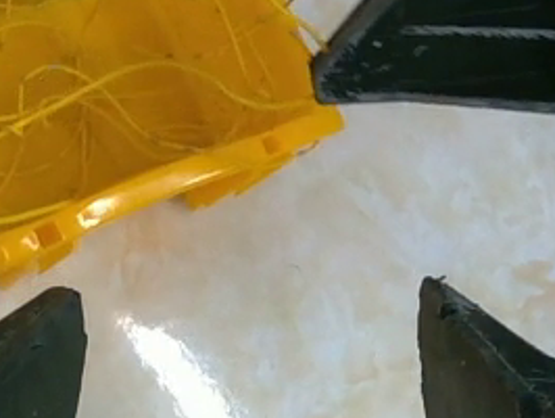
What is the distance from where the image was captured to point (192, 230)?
1.173 feet

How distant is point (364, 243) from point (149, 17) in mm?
147

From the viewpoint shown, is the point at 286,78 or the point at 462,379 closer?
the point at 462,379

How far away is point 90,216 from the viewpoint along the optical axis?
25.5 centimetres

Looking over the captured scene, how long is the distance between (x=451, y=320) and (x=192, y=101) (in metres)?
0.261

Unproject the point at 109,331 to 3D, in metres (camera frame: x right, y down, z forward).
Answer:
(-0.068, 0.049, 0.328)

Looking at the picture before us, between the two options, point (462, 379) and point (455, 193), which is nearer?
point (462, 379)

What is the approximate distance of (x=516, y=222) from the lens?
0.450 m

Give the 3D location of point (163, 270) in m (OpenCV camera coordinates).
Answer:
(-0.049, 0.026, 0.346)

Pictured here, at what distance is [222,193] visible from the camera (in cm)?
32.7

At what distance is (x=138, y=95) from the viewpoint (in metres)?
0.359

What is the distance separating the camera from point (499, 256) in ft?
1.437

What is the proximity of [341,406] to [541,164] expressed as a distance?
19.7 centimetres

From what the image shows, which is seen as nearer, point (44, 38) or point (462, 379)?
point (462, 379)

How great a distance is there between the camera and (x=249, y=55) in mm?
324

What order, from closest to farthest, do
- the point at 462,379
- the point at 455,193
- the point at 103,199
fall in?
the point at 462,379 < the point at 103,199 < the point at 455,193

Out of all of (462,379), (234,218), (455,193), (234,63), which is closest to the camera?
(462,379)

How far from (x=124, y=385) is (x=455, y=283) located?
18.2 cm

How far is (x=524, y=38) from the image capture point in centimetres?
22.5

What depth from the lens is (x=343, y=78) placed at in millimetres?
252

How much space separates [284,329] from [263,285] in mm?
22

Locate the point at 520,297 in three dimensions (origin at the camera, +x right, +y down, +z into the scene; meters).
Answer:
(0.128, 0.047, 0.436)

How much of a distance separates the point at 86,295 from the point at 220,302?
59 mm
